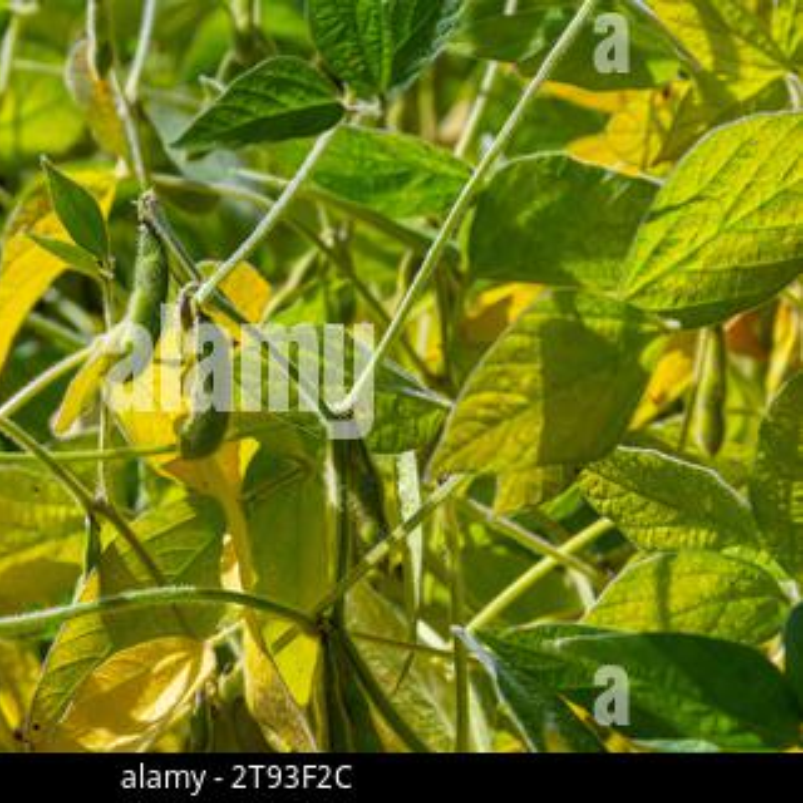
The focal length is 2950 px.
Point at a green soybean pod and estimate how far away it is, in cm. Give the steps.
Location: (711, 395)
Edge pixels: (708, 452), (716, 329)
Apparent size = sqrt((716 - 708)^2 + (452 - 329)^2) = 123 px
Physical size: about 3.9 cm
Depth = focal length * physical size / apparent size = 2950 * 3.9 / 123 = 93.5 cm
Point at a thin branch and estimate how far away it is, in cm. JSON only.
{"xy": [141, 603], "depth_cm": 78.5}
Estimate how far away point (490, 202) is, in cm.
91.7
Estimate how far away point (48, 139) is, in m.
1.204
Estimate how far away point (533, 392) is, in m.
0.749
